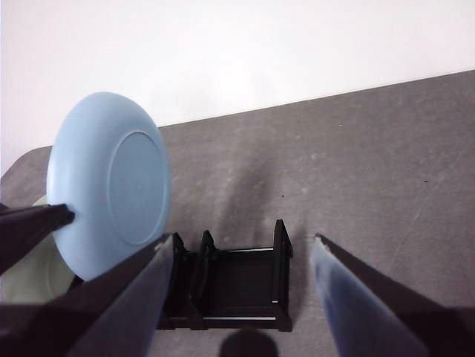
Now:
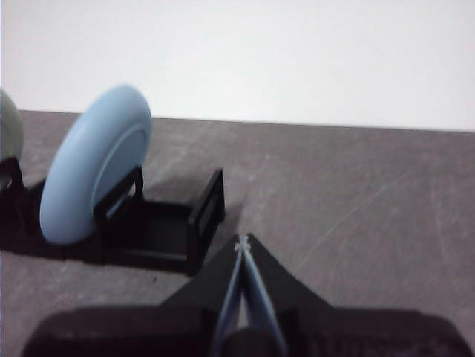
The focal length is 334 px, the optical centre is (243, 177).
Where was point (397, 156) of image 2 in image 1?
[450, 123]
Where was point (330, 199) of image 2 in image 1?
[390, 206]
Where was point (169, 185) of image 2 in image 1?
[231, 218]
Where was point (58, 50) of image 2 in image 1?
[77, 84]
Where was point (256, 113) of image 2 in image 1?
[287, 94]
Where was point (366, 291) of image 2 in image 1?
hidden
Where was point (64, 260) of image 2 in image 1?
[174, 329]
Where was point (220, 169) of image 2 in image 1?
[281, 222]
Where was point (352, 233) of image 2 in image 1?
[420, 249]
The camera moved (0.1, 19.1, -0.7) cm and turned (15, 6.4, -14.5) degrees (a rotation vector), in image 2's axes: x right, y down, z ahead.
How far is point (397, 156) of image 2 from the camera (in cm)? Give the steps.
In image 1: (450, 123)
Lens distortion: small
With the camera's turn undone = (450, 123) rotated by (-15, -6.4, 14.5) degrees = (399, 257)
Parallax in y = 257 − 156 = 101 px
Pixels from centre = 257 − 177 = 80 px
Depth = (focal length × move down − pixels from centre × move ahead) / parallax = (334 × 19.1 − 80 × (-0.7)) / 101 = (6379.4 − (-56)) / 101 = 6435.4 / 101 = 63.7 cm
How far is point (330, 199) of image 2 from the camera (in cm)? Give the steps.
In image 1: (390, 206)
Lens distortion: small
With the camera's turn undone = (390, 206) rotated by (-15, -6.4, 14.5) degrees = (333, 328)
Parallax in y = 328 − 199 = 129 px
Pixels from centre = 328 − 177 = 151 px
Depth = (focal length × move down − pixels from centre × move ahead) / parallax = (334 × 19.1 − 151 × (-0.7)) / 129 = (6379.4 − (-105.7)) / 129 = 6485.1 / 129 = 50.3 cm
